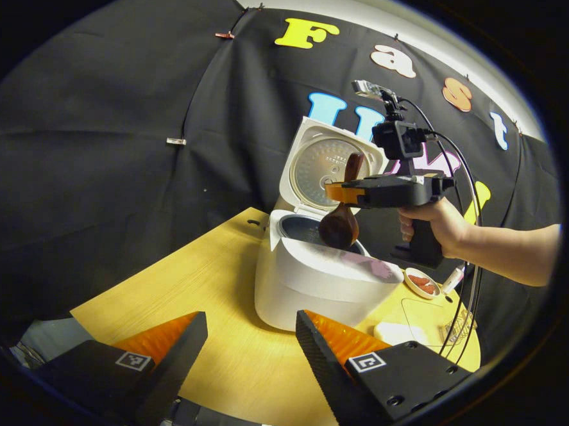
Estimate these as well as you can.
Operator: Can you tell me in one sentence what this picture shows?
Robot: A person uses a hand-held gripper to hold a brown spoon over an open white rice cooker on a table, with another gripper's jaws in the foreground.
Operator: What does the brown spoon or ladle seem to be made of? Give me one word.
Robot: Wood
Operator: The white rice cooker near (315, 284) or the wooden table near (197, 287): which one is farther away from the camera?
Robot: The wooden table lies farther out.
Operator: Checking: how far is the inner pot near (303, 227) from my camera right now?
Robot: The camera is 51.9 cm from the inner pot near (303, 227).
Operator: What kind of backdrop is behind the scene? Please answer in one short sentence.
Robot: A black cloth with colorful letters on it hangs behind the scene.
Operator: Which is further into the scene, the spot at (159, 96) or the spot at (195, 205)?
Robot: It's the spot at (195, 205).
